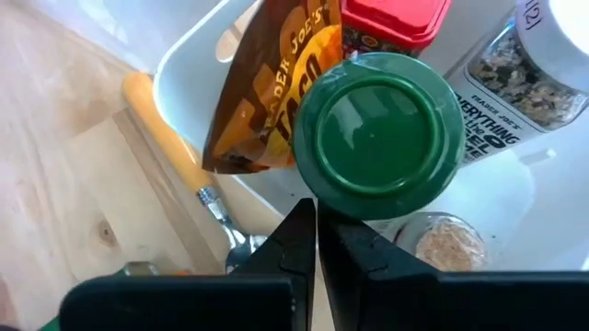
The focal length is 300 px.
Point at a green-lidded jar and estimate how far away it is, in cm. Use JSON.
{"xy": [379, 137], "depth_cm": 8.1}
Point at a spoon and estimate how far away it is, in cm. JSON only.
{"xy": [138, 84], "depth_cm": 19.8}
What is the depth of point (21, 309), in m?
0.17
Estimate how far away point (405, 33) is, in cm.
11.7
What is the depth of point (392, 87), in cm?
8.0
